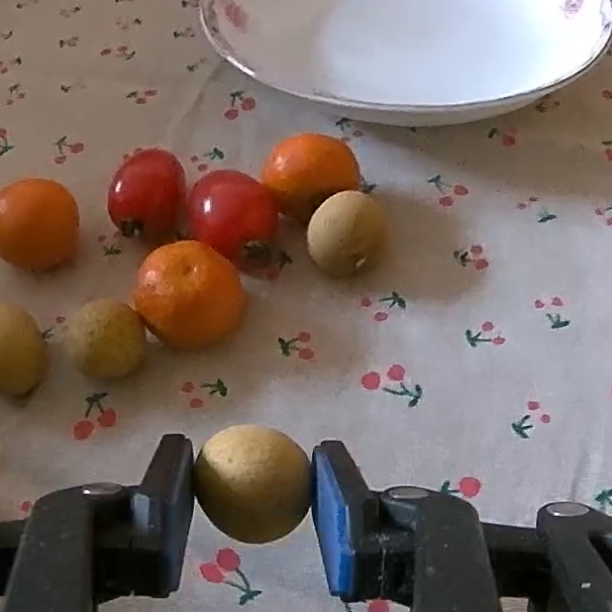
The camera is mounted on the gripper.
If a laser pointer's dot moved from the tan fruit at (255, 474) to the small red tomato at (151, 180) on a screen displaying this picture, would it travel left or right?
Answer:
left
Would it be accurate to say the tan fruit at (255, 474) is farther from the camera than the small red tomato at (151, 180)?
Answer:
no
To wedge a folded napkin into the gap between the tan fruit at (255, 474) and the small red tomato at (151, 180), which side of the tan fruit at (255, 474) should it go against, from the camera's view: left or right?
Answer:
left
